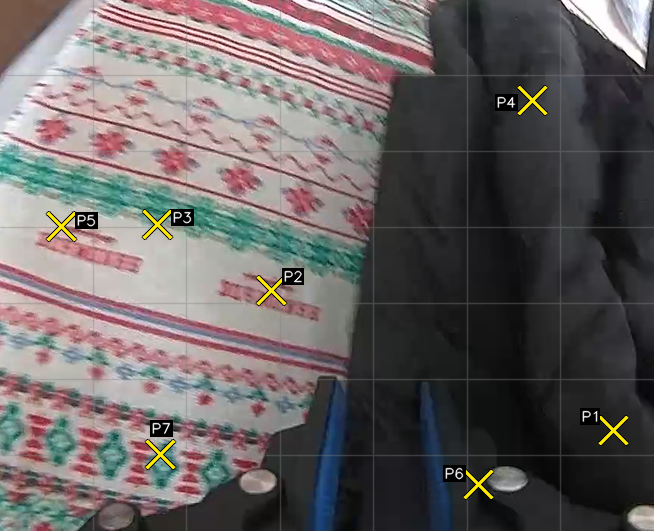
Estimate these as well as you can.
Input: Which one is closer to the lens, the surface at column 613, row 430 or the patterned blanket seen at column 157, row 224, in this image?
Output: the surface at column 613, row 430
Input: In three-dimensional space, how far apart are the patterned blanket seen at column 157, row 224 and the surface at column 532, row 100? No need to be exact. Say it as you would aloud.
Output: one hundred fifty-three millimetres
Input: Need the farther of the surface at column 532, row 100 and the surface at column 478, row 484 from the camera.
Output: the surface at column 532, row 100
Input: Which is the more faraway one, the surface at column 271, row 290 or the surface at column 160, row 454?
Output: the surface at column 271, row 290
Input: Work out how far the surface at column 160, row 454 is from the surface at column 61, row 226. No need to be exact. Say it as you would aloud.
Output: ninety-one millimetres
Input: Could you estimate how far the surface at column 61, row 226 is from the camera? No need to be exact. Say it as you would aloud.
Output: one hundred fifty-seven millimetres
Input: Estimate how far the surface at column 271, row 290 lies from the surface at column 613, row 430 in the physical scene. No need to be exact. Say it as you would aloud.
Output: one hundred thirty-one millimetres
